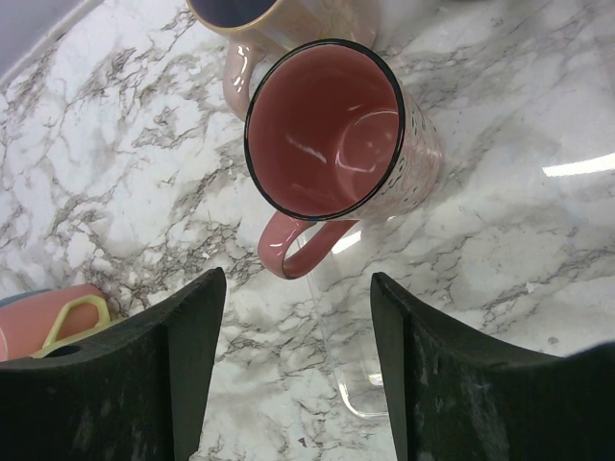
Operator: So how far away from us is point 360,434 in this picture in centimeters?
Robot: About 31.4 centimeters
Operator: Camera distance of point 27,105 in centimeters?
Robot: About 48.9 centimeters
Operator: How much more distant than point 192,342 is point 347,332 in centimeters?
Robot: About 20.1 centimeters
